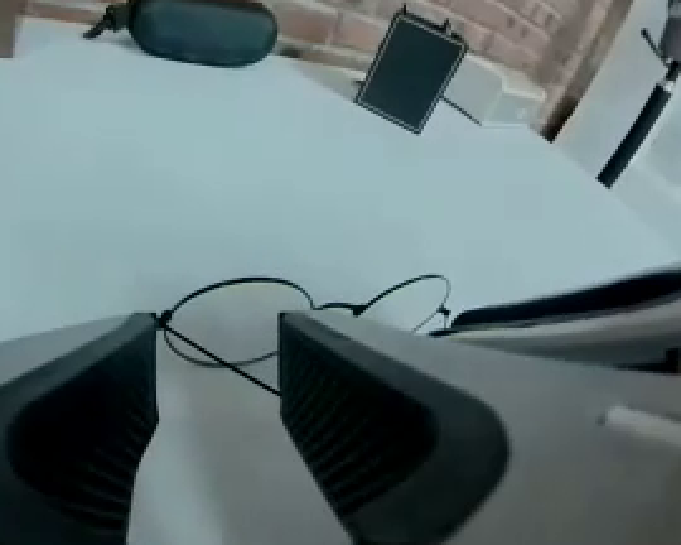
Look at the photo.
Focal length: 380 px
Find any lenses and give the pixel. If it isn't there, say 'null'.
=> (235, 316)
